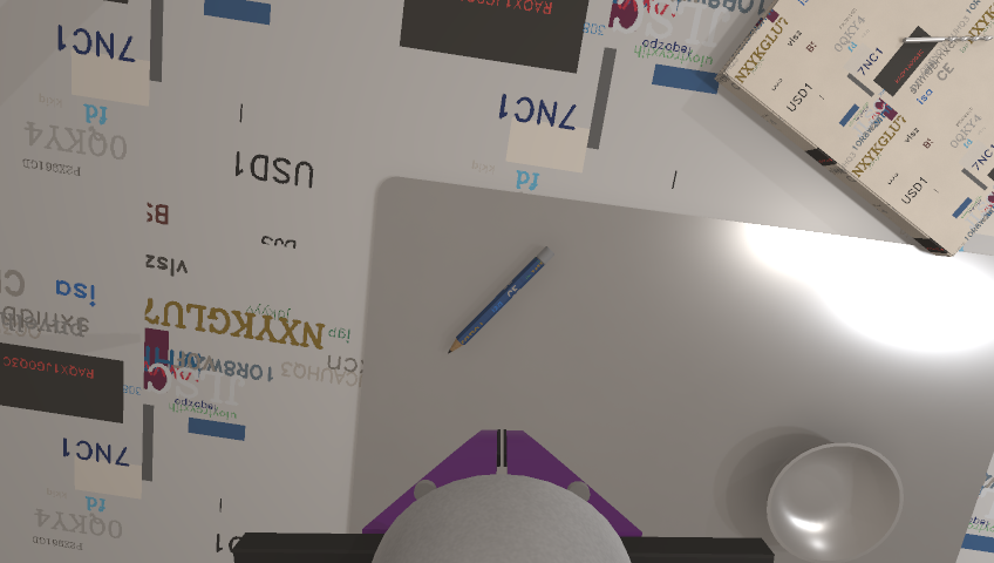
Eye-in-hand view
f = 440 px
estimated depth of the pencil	34.8 cm
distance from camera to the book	31.5 cm
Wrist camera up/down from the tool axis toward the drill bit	Up
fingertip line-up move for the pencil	0.1 cm to the right, 1.2 cm up
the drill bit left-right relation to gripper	Right
